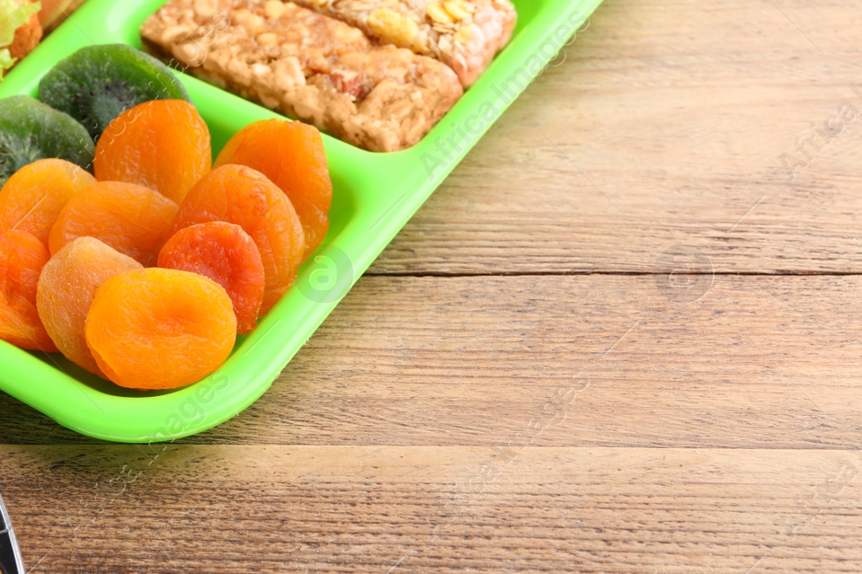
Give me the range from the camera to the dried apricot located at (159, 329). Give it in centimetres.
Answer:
51.1
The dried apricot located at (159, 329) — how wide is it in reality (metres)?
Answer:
0.040
